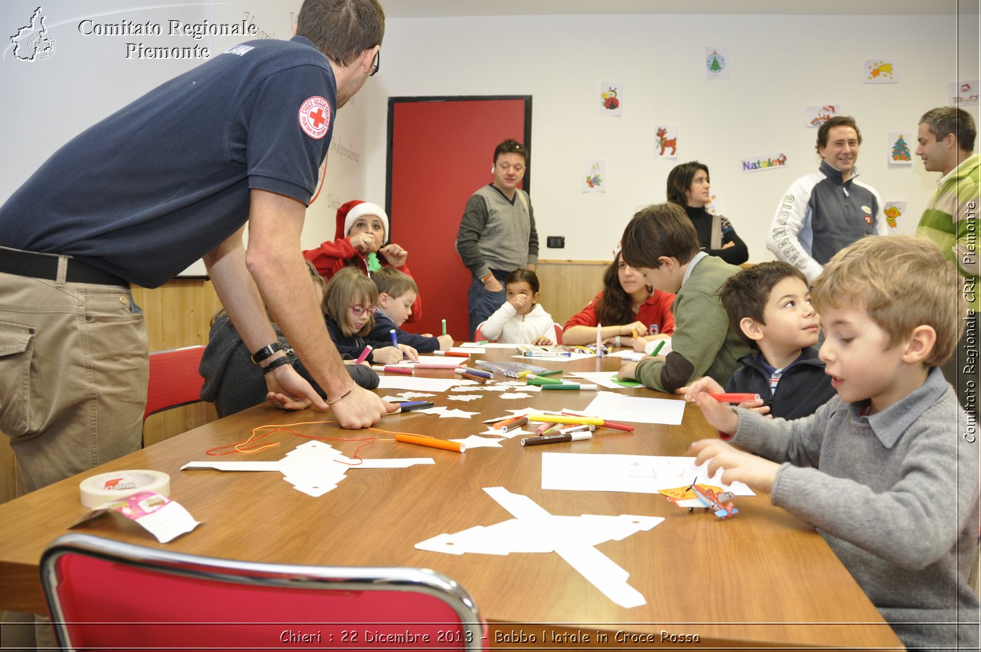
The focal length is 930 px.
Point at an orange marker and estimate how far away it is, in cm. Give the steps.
Pixel: (431, 442)
Endpoints: (395, 436), (466, 449)
Apparent size = sqrt((466 - 395)**2 + (449 - 436)**2) = 72 px
Actual size ~ 9.6 cm
Depth = focal length * actual size / apparent size = 930 * 9.6 / 72 = 124.0 cm
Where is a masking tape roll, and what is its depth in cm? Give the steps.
Pixel: (122, 485)
Endpoints: (81, 491), (170, 478)
Apparent size = sqrt((170 - 81)**2 + (491 - 478)**2) = 90 px
Actual size ~ 9.7 cm
Depth = focal length * actual size / apparent size = 930 * 9.7 / 90 = 100.2 cm
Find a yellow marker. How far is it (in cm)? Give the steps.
Pixel: (565, 419)
Endpoints: (528, 418), (603, 421)
Apparent size = sqrt((603 - 528)**2 + (421 - 418)**2) = 75 px
Actual size ~ 11.0 cm
Depth = focal length * actual size / apparent size = 930 * 11.0 / 75 = 136.4 cm
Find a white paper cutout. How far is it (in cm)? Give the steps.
Pixel: (310, 465)
Endpoints: (181, 468), (434, 462)
Apparent size = sqrt((434 - 181)**2 + (468 - 462)**2) = 253 px
Actual size ~ 30.9 cm
Depth = focal length * actual size / apparent size = 930 * 30.9 / 253 = 113.6 cm
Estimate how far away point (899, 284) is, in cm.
103.2
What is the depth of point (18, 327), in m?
1.180
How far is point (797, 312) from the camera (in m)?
1.589
